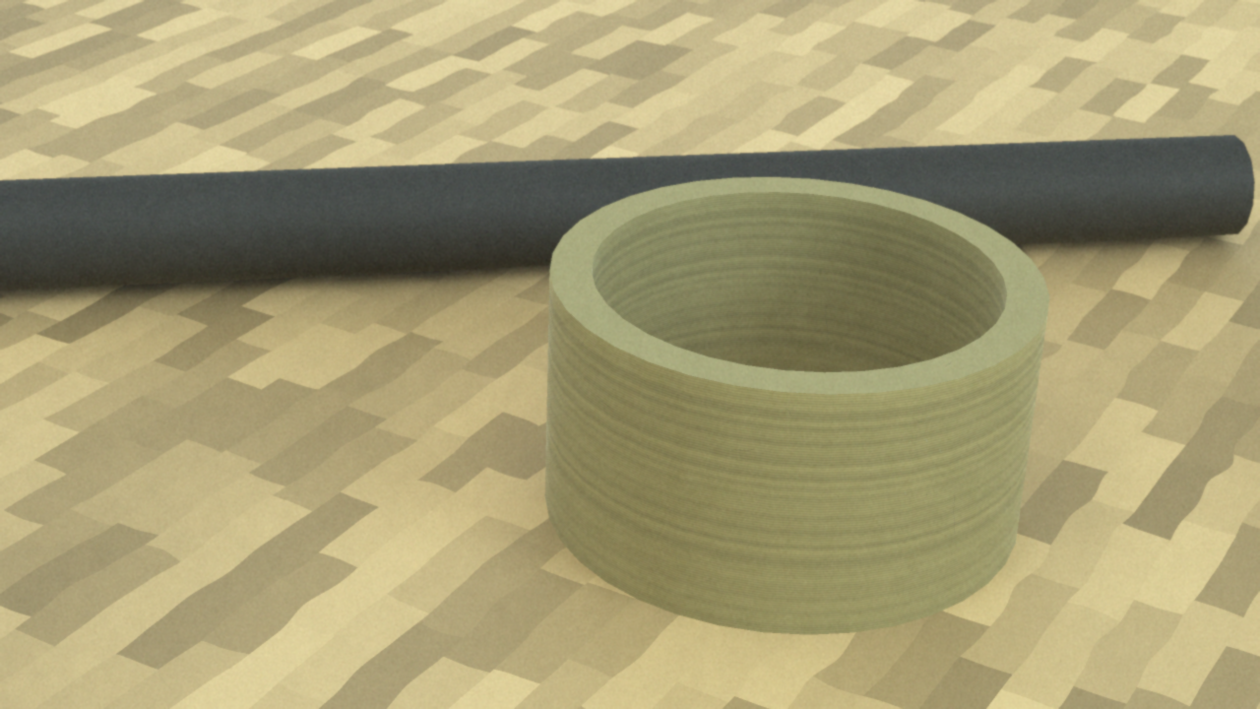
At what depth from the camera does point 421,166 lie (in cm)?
49.1

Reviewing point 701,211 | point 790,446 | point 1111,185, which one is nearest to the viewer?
point 790,446

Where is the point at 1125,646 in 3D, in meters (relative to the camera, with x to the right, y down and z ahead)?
(0.087, 0.051, 0.377)

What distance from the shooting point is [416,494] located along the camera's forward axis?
0.414m

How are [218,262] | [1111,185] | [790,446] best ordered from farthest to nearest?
1. [1111,185]
2. [218,262]
3. [790,446]

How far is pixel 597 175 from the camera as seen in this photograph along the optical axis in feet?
1.618

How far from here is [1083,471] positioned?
431mm

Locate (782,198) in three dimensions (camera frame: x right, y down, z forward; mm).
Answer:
(30, -31, 429)

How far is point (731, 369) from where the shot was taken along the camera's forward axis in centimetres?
36.1

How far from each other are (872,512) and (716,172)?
5.88 inches

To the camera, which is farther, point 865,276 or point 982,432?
point 865,276

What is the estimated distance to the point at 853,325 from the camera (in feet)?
1.438

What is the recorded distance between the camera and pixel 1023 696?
1.192 feet

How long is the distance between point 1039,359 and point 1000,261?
0.025m

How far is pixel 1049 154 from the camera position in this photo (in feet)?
1.684

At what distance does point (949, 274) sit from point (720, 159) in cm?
9.8

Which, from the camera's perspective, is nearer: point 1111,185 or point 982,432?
point 982,432

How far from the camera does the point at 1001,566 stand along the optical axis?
0.398 metres

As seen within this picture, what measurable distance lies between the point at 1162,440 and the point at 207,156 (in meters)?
0.257

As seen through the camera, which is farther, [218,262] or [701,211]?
[218,262]

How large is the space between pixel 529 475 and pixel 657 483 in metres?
0.056

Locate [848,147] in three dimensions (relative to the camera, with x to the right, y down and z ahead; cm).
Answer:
(5.9, -5.6, 57.9)

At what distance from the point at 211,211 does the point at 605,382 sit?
141 mm
